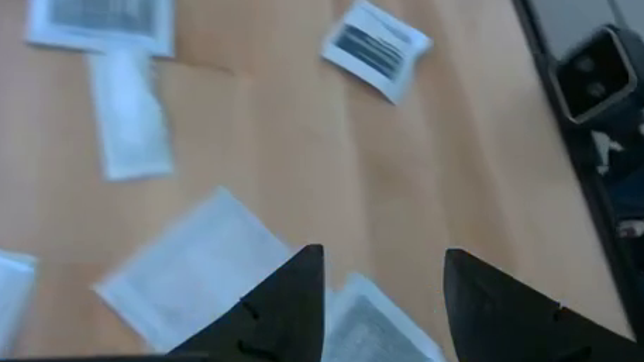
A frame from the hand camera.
What is the projected distance from the fingertips to the printed square at column 378, row 351 along the approach direction, in centimeters?
5.0 cm

